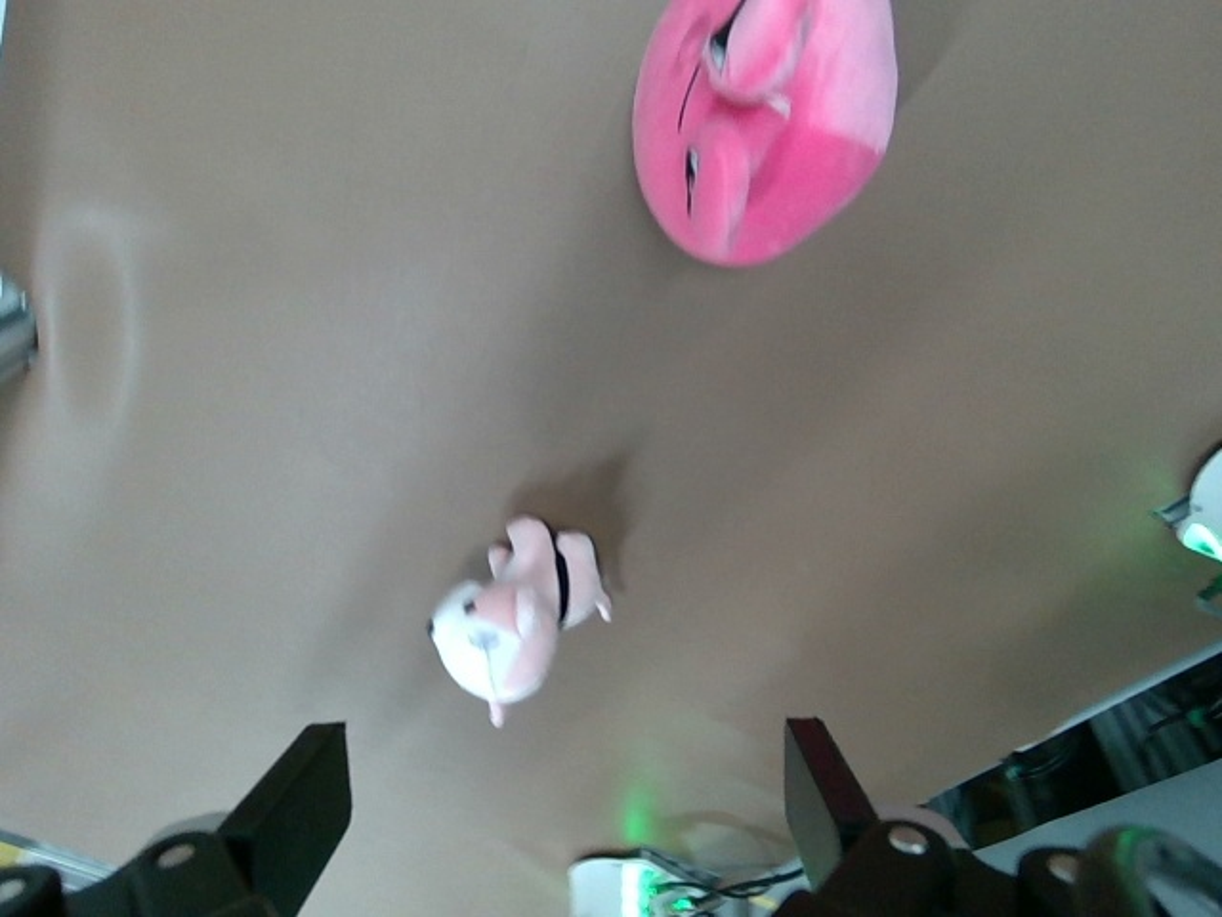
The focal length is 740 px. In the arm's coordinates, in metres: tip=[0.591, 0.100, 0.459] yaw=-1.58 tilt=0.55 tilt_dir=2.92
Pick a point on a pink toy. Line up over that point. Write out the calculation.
Pink toy: at (766, 96)
Spot straight below the gripper: (666, 201)
Offset right in the picture ~ 0.050 m
Offset up in the picture ~ 0.072 m
Picture right, in the arm's axes = (cos(yaw), sin(yaw)) = (cos(-1.58), sin(-1.58)) = (-0.009, -1.000)
Picture up, in the arm's axes = (-sin(yaw), cos(yaw)) = (1.000, -0.009)
Move = offset right * picture right + offset up * picture up = 0.050 * (-0.009, -1.000) + 0.072 * (1.000, -0.009) = (0.072, -0.051) m
Target = tip + move = (0.591, 0.100) + (0.072, -0.051) = (0.663, 0.049) m
Distance to move = sqrt(0.072**2 + (-0.051)**2) = 0.088 m
Lined up before the move (within 0.02 m)? 0.088 >= 0.02, so no
